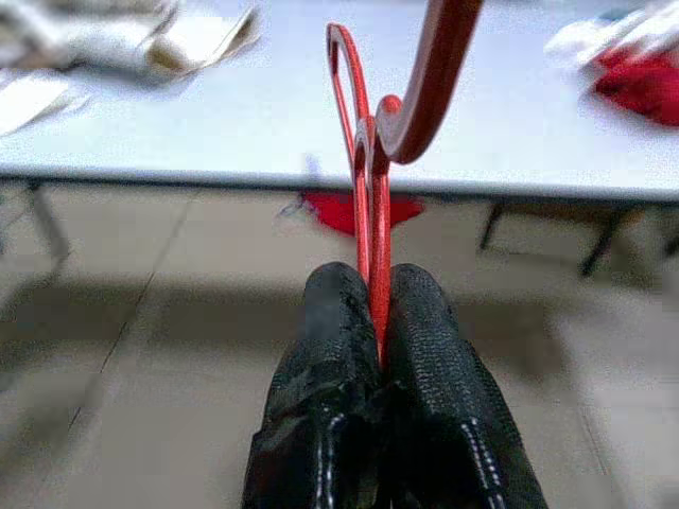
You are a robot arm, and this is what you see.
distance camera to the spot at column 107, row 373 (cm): 98
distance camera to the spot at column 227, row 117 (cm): 41
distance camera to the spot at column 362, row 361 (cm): 6
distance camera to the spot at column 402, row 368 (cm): 6
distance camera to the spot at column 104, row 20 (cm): 55
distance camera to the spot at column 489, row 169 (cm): 35
